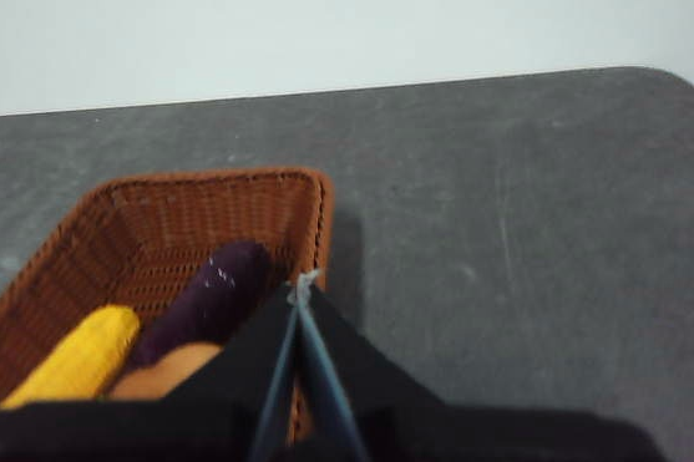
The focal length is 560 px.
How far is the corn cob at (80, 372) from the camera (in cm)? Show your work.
True size ≈ 3.5 cm
Opposite edges: (55, 349), (100, 392)
Apparent size = √((100 − 55)² + (392 − 349)²) = 62 px
Distance from the camera = focal length × true size ÷ apparent size = 560 × 3.5 ÷ 62 = 31.6 cm
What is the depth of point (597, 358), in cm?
33.3
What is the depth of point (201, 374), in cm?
8.6
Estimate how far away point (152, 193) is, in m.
0.447
